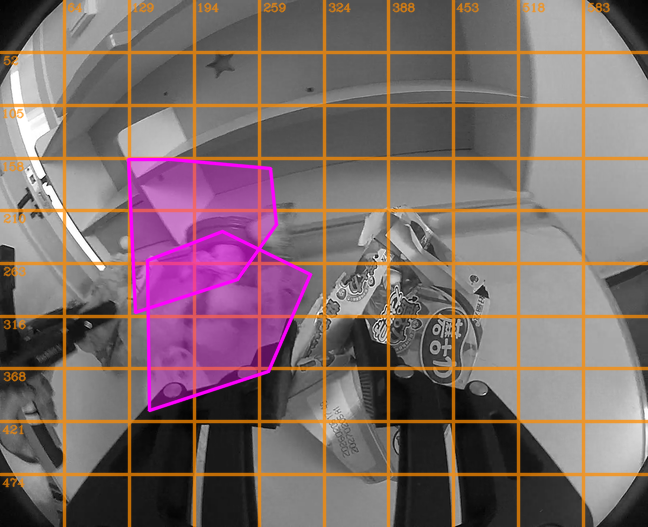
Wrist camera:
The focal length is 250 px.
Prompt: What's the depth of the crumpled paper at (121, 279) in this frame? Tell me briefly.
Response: Roughly 199 millimeters.

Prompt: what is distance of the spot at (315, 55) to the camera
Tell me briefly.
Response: Its depth is about 258 millimeters.

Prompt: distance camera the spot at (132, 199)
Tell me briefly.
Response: Close to 269 millimeters.

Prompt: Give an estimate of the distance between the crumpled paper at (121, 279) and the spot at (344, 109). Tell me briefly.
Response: About 284 millimeters.

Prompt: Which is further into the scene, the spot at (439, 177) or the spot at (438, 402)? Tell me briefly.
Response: The more distant is the spot at (439, 177).

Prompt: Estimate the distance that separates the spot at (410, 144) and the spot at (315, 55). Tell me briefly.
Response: Around 202 millimeters, point to point.

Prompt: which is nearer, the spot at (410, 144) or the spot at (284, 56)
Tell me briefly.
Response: The spot at (284, 56).

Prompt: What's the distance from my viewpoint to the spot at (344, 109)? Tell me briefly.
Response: That's 198 millimeters.

